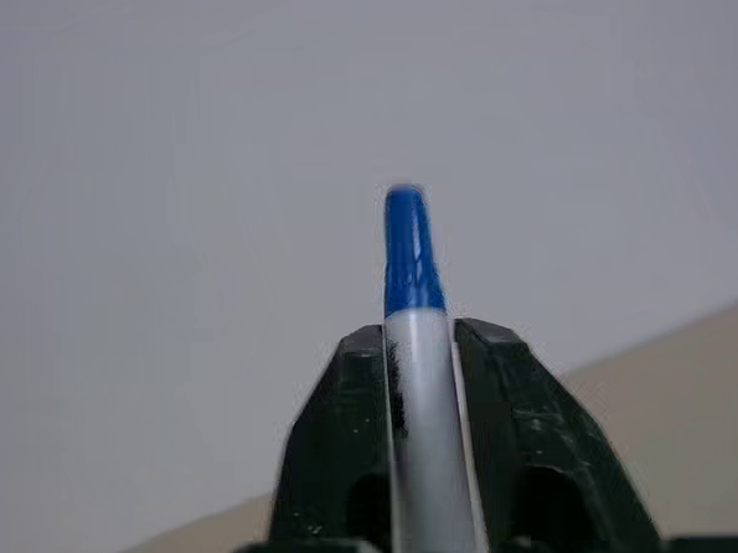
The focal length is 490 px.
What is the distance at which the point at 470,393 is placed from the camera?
8.5 centimetres

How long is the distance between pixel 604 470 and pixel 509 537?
0.01 metres

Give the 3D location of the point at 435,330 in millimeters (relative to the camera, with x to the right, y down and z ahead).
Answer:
(13, 11, 98)

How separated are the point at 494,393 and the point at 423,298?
30mm

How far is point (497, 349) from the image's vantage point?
8.2 centimetres

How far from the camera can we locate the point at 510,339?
3.41 inches

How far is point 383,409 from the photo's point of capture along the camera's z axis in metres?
0.07

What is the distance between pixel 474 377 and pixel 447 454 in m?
0.01

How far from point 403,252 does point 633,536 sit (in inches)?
2.54

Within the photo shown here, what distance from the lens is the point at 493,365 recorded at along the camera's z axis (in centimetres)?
7.9

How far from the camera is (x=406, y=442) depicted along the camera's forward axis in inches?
3.37

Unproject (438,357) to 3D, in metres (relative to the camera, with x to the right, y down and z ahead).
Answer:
(0.013, 0.016, 0.095)

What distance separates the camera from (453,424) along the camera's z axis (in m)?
0.09

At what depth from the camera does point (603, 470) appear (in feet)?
0.20

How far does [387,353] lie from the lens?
0.10m

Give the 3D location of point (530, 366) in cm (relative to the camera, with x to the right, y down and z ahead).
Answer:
(2.6, 1.4, 7.7)
